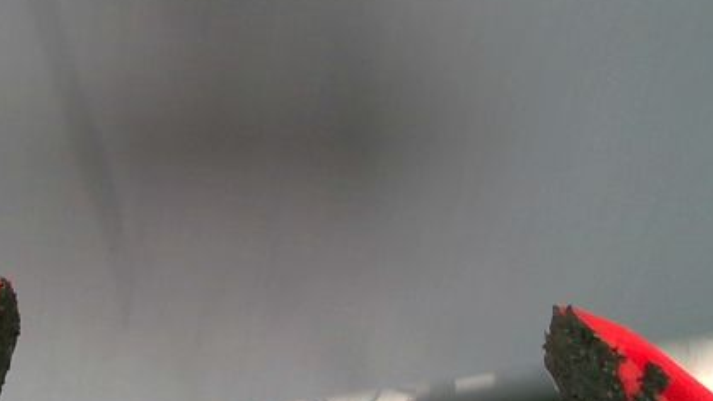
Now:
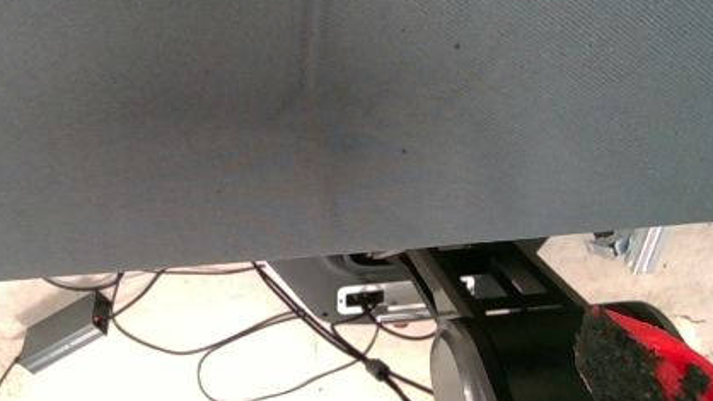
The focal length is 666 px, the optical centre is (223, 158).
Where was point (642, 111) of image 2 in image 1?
[467, 306]
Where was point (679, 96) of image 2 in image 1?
[500, 291]
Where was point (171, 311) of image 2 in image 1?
hidden
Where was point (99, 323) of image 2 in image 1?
hidden
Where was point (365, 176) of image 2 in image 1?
[212, 381]
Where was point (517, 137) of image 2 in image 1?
[350, 337]
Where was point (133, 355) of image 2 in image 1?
out of view
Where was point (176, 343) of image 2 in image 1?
out of view
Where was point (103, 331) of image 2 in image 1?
out of view
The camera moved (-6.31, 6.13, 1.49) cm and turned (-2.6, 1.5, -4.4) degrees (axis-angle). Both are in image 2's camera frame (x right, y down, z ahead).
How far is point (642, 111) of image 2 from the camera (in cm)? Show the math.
In image 1: (467, 306)
Lens distortion: small
Corrected for the turn = (467, 306) rotated by (2.6, -1.5, 4.4) degrees = (435, 291)
Shift in x = 435 - 642 = -207 px
Pixels from centre = 435 - 223 = 212 px
Depth = (focal length × move right - pixels from centre × move ahead) / shift = (666 × (-6.31) - 212 × 1.49) / (-207) = (-4202.46 - 315.88) / (-207) = -4518.34 / (-207) = 21.8 cm
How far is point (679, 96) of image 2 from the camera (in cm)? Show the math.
In image 1: (500, 291)
Lens distortion: too large to triangulate
Depth ≈ 21.2 cm
